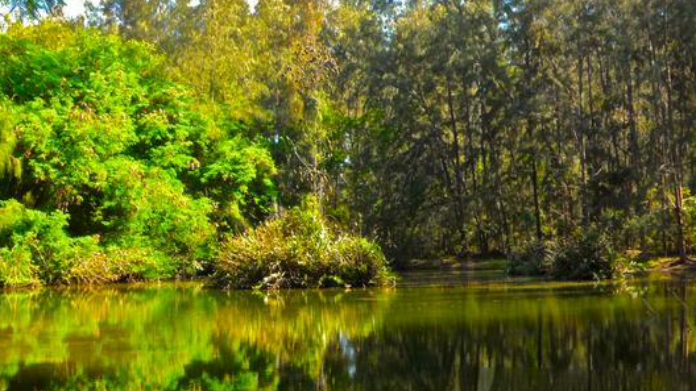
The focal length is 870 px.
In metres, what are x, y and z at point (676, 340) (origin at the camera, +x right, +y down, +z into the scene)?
(4.33, 1.91, 11.62)

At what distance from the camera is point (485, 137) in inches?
1809

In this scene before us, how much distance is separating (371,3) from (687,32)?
2138 centimetres

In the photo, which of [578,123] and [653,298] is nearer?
[653,298]

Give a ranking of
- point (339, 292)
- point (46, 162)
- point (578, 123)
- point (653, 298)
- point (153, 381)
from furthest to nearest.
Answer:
point (578, 123) → point (46, 162) → point (339, 292) → point (653, 298) → point (153, 381)

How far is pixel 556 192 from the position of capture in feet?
148

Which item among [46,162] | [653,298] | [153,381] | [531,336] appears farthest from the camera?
[46,162]

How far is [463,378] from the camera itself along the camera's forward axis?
9248mm

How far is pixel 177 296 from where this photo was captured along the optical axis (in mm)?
23485

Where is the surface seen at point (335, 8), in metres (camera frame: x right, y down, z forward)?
(-0.75, -11.21, 52.06)

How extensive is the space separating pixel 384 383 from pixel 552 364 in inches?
86.8

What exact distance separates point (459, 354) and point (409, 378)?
174 cm

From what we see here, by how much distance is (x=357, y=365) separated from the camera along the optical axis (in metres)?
10.4

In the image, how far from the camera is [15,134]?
27.8m

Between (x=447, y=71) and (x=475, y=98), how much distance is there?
403 centimetres

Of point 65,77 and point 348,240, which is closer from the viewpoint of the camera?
point 348,240

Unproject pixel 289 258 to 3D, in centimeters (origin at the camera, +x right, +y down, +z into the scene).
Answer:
(-173, 186, 2560)

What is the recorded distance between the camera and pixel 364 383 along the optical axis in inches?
358

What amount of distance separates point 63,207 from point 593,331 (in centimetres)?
2350

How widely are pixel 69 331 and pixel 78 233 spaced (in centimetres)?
1862

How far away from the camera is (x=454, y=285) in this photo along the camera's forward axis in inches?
1038

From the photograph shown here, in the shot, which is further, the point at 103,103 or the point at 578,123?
the point at 578,123

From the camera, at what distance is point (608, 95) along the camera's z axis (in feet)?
142
